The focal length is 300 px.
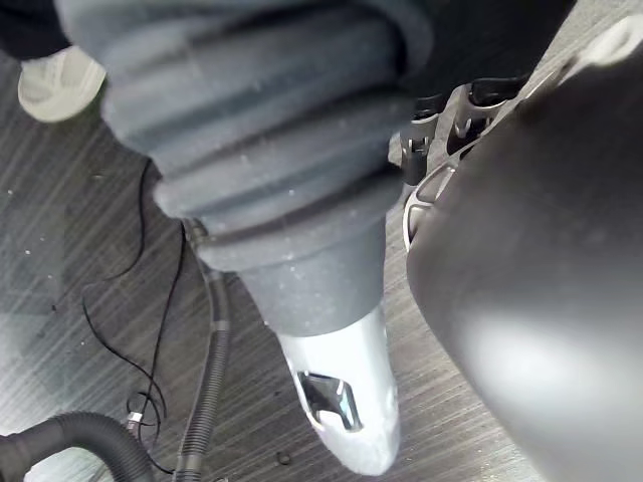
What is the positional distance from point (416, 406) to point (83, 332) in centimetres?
87.5

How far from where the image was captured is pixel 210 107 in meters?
0.07

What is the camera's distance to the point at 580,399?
0.342 ft

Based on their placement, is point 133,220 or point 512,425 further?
point 133,220

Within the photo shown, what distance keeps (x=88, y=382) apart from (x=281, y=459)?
1.923 ft

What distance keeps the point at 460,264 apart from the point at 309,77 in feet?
0.41

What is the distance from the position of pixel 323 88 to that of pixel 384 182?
2.8 cm

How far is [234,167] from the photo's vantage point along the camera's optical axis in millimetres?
77

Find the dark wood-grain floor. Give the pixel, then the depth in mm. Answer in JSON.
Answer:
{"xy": [59, 251], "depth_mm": 796}

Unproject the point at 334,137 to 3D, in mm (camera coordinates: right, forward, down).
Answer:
(5, 72, -28)

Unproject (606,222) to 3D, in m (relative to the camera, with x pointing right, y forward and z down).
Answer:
(0.103, 0.106, -0.011)

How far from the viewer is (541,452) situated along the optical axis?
0.12 meters

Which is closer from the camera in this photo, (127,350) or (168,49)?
(168,49)

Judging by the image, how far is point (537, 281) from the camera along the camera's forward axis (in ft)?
0.40

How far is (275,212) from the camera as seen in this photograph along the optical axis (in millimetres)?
84

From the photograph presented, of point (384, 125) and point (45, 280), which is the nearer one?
point (384, 125)

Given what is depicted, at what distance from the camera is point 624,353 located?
9.4 cm

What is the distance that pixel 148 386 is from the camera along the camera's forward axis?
81.0 centimetres
